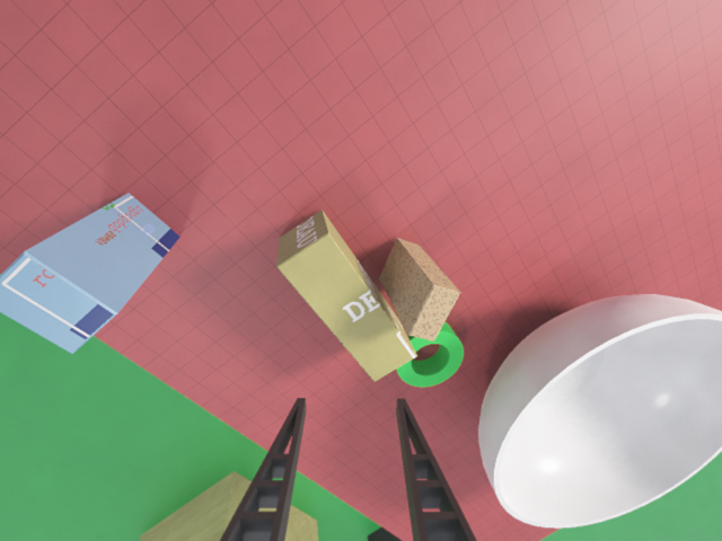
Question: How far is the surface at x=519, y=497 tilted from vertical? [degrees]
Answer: 7 degrees.

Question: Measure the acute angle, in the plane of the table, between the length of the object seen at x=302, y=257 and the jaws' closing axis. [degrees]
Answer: 57 degrees.

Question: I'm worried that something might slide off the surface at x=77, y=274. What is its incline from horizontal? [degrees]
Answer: 90 degrees.

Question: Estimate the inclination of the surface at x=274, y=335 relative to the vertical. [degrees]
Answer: 90 degrees.

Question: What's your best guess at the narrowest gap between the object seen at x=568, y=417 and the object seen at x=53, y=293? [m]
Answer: 0.232 m.

